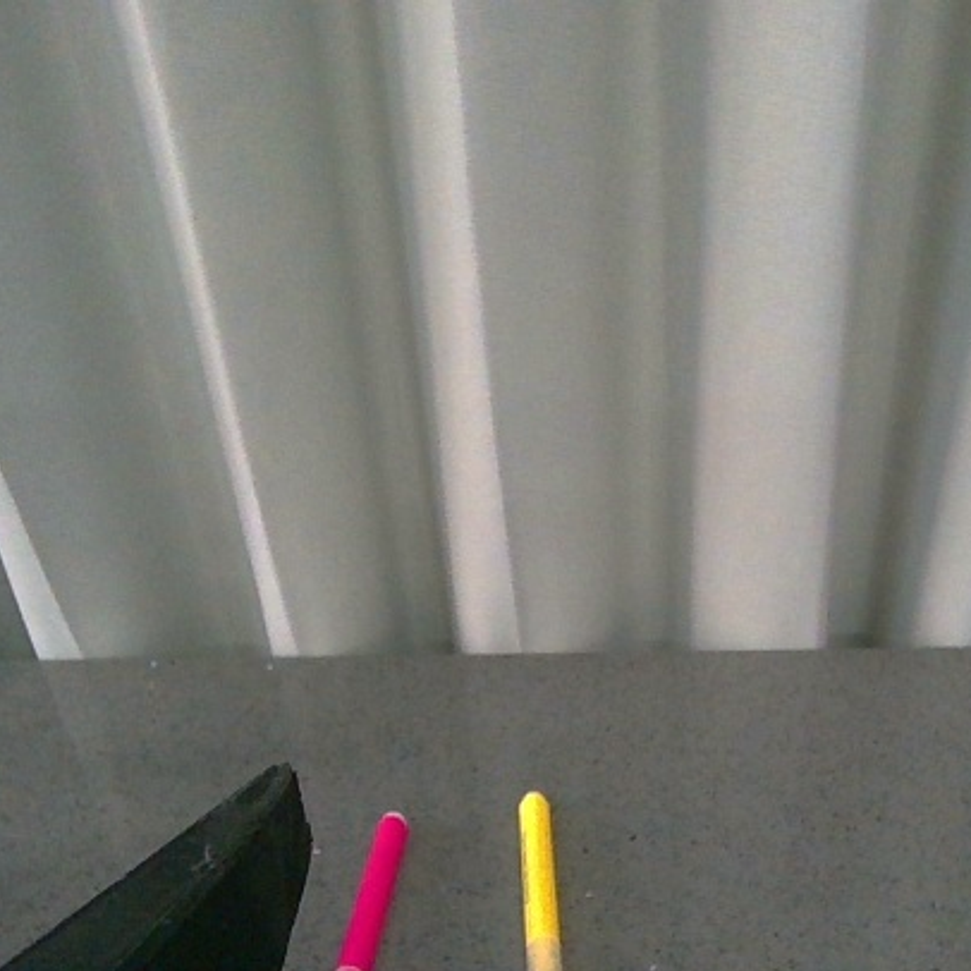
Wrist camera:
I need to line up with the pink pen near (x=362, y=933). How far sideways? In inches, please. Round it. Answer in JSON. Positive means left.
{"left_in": 5}
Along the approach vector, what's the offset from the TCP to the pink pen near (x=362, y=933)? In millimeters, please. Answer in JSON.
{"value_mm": 219}
